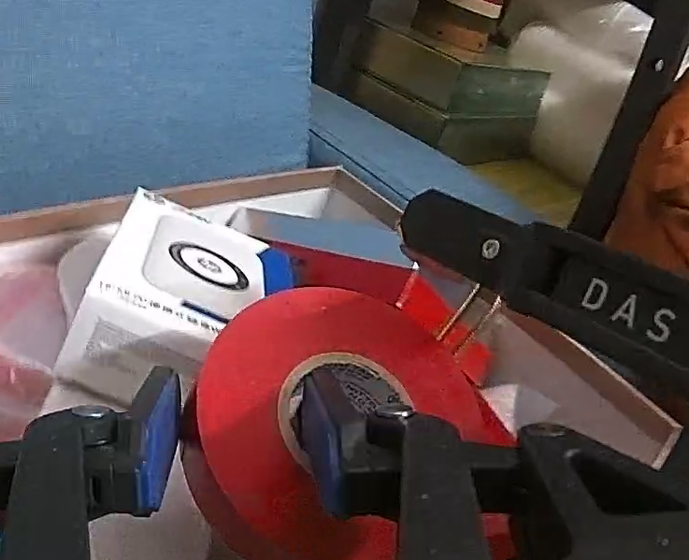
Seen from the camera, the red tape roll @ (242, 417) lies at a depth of 0.14 metres.
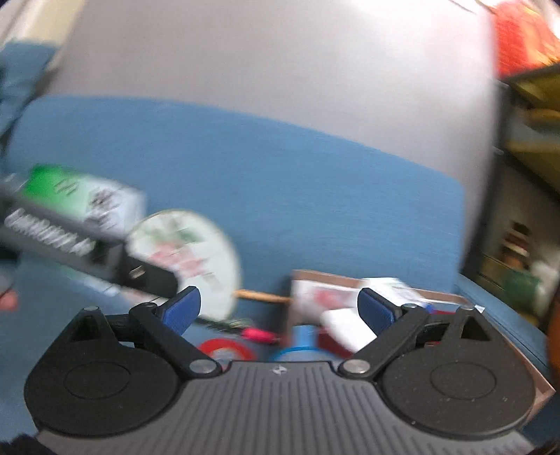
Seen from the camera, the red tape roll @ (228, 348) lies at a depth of 0.30 metres.
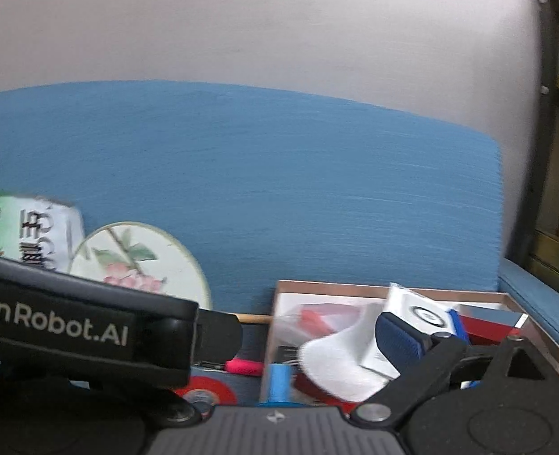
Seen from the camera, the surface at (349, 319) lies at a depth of 0.28 metres.
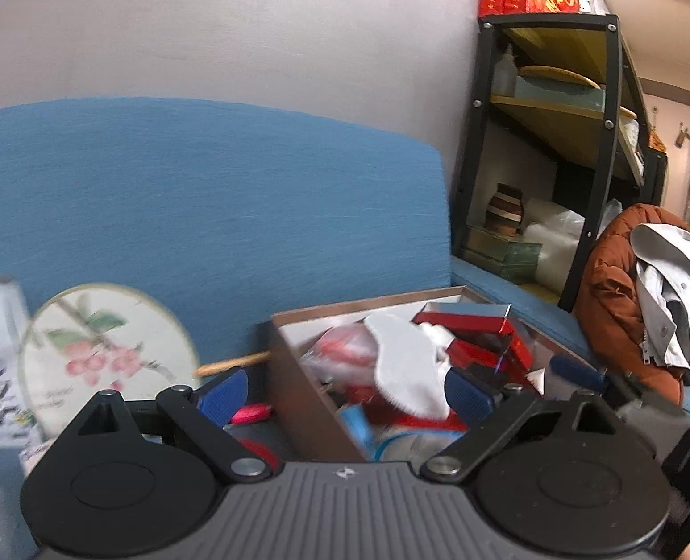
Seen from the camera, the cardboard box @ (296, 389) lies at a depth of 0.27 metres.
